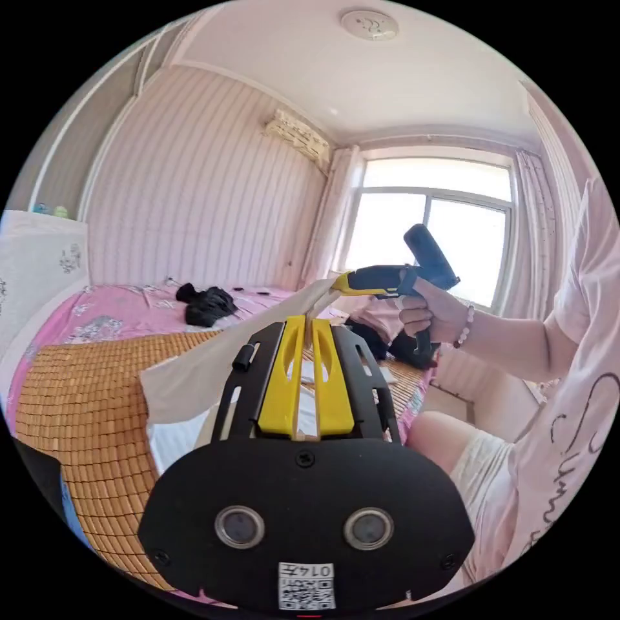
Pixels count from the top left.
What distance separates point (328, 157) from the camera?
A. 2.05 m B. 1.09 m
A
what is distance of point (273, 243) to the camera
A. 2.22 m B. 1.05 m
A
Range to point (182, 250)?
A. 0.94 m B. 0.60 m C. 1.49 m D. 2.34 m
C
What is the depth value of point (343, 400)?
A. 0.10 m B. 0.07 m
B
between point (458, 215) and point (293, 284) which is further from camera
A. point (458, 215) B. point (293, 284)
B
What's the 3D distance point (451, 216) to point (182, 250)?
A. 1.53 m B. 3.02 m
B
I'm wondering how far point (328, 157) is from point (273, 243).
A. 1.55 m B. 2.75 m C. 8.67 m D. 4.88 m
A
